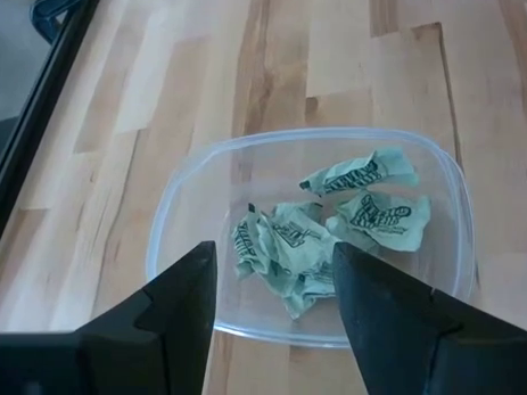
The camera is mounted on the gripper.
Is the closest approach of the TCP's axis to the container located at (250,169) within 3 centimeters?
yes
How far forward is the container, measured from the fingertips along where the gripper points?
Along the tool axis, the container sits beyond the tool tip by 13.9 centimeters.
